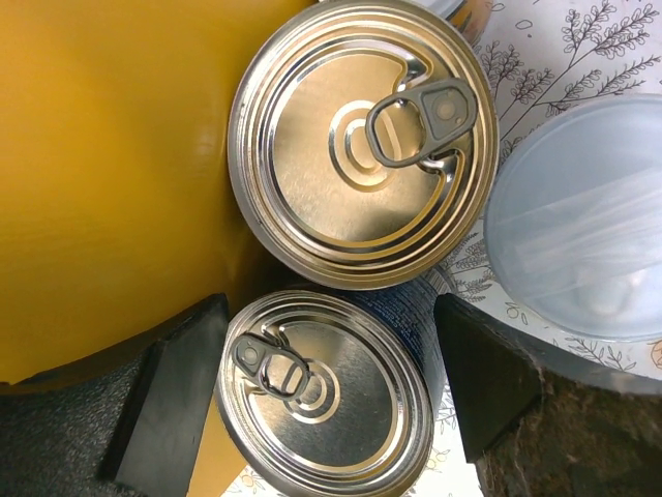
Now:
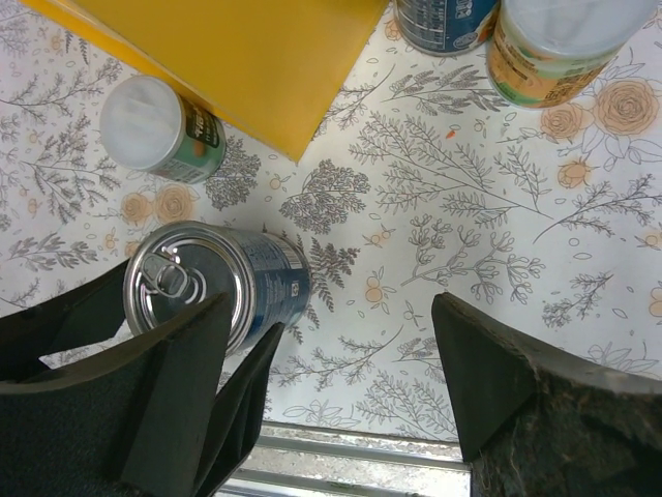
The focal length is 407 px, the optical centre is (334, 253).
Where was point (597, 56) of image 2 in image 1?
out of view
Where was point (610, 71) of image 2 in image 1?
out of view
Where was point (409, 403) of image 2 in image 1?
out of view
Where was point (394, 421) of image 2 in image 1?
out of view
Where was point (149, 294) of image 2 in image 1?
moved
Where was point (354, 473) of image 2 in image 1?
out of view
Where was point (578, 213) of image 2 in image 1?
out of view
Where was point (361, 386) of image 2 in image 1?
out of view
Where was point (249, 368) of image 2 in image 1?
moved
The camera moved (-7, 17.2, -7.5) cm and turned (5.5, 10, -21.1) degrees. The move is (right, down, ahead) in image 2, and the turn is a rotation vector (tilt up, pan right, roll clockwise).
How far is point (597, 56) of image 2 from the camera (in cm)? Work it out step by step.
Same point in image 1: out of view, so can't triangulate
Estimated depth ≈ 21.4 cm
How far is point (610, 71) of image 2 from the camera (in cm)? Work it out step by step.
Same point in image 1: out of view, so can't triangulate
Estimated depth ≈ 27.9 cm
